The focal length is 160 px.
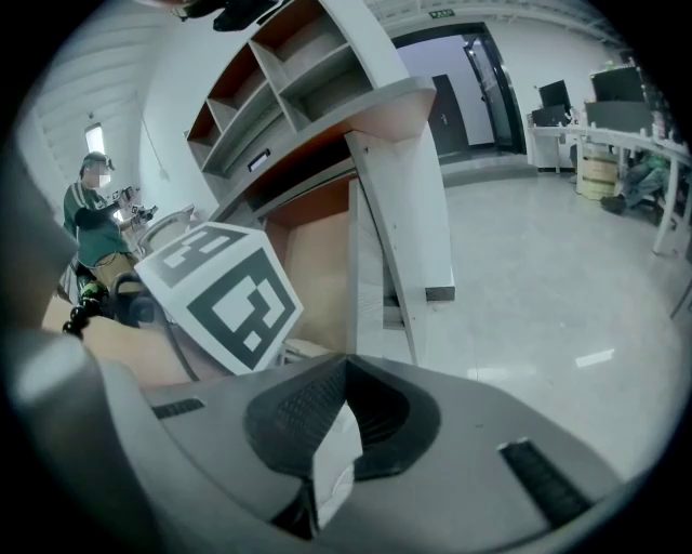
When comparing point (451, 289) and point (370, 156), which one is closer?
point (370, 156)

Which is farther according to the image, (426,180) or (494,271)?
(494,271)

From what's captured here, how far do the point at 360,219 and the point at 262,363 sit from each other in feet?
0.502

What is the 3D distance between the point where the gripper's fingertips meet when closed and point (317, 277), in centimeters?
15.1

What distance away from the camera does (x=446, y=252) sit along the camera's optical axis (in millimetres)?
602

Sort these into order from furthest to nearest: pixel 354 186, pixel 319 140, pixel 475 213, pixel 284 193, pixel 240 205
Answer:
pixel 475 213 > pixel 240 205 > pixel 284 193 > pixel 354 186 > pixel 319 140

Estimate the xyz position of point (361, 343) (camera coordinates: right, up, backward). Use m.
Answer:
(0.012, -0.073, -0.151)

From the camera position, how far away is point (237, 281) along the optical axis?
0.239 ft

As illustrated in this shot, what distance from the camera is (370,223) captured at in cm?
18.9

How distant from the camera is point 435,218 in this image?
1.748 feet

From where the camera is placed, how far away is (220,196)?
678 millimetres

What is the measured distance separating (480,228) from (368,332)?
1415 mm

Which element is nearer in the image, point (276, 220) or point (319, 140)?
point (319, 140)

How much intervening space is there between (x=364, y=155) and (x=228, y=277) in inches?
6.85

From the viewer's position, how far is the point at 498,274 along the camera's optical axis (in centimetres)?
68.8

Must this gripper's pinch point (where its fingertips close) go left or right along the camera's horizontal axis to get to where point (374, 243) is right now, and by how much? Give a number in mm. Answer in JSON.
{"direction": "right", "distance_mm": 38}

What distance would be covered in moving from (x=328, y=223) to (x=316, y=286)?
0.103 meters

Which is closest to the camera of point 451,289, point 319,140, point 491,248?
point 319,140

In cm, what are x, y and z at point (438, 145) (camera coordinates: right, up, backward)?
(203.9, 285.2, -289.8)

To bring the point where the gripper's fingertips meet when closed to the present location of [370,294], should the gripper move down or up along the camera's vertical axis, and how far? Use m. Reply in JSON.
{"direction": "up", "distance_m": 0.026}

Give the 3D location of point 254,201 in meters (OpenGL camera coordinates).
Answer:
(-0.166, 0.119, -0.247)

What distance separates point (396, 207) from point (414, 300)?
0.215m

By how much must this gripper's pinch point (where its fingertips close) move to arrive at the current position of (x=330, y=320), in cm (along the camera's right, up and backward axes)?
(-2.0, -1.7, -11.0)

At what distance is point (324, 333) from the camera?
0.217m

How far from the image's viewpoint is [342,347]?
0.651ft

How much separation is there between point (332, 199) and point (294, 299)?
0.527 feet

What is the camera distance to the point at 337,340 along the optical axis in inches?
8.05
